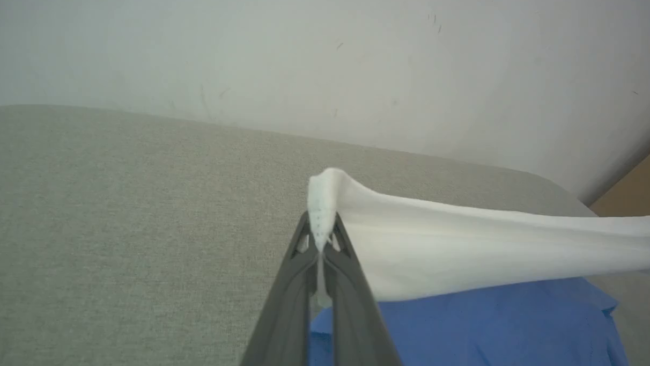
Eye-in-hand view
* **distant one of the pale wall at <331, 57>, the point at <473, 346>:** pale wall at <331, 57>
* **Distance (the point at <108, 57>, the pale wall at <331, 57>) (centimeters):** 40.4
* **closest to lens, the point at <108, 57> or the point at <261, 145>:** point at <261, 145>
* **distance camera to the point at <121, 158> (centimeters):** 29.2
* **the point at <570, 305> vs the point at <279, 34> farther:** point at <279, 34>
* **3D distance between the point at <279, 34> and the point at <473, 346> (centimeters):** 52.0
* **the point at <104, 273> z-depth (centimeters):** 19.5
